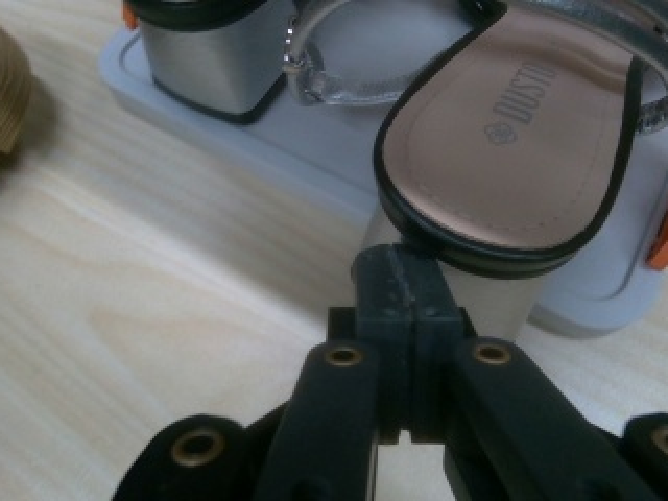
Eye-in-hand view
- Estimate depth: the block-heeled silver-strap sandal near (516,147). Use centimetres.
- About 9.5 centimetres from the camera.
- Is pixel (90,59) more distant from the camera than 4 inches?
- yes
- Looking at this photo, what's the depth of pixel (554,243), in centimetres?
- Its depth is about 8.3 centimetres.
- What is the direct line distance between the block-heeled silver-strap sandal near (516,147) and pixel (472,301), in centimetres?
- They're about 3.4 centimetres apart.
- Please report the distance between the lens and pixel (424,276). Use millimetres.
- Roughly 87 millimetres from the viewpoint.
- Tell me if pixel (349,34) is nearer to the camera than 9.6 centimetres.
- no
